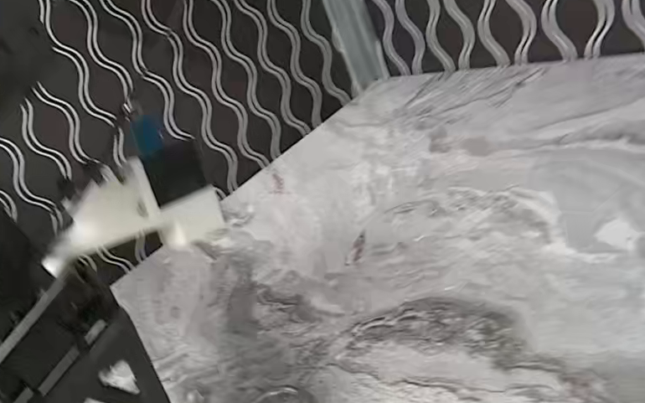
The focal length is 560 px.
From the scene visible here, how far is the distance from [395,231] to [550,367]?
0.650 feet

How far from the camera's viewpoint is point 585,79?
0.588 m

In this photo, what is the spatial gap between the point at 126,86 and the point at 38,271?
0.520 metres

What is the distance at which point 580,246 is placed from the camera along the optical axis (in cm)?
39.1

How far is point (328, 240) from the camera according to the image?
529mm

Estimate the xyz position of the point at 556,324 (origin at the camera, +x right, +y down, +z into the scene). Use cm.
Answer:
(12.8, 6.8, 34.1)

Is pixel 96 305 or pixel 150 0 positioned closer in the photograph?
pixel 96 305

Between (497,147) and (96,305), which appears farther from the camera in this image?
(497,147)

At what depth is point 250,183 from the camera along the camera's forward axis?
2.432 feet

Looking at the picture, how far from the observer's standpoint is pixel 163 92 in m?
0.746

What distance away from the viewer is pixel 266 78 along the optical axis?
836 mm

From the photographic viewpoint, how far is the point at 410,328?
38.5 centimetres

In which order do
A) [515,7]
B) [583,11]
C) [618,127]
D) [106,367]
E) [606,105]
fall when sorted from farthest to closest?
[515,7] → [583,11] → [606,105] → [618,127] → [106,367]

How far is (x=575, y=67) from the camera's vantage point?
61.5 cm

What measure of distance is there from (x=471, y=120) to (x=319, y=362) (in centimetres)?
31.8

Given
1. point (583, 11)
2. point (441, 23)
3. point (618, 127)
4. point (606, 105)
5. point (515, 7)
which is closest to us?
point (618, 127)

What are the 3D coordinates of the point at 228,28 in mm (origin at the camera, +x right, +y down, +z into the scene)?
(-135, -213, 793)

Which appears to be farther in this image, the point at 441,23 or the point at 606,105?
the point at 441,23

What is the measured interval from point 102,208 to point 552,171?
0.351 m

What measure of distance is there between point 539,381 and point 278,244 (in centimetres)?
30.5

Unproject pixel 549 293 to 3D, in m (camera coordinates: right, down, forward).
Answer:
(0.131, 0.055, 0.364)

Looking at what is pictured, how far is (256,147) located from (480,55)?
30.4 cm

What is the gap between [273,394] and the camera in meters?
0.377
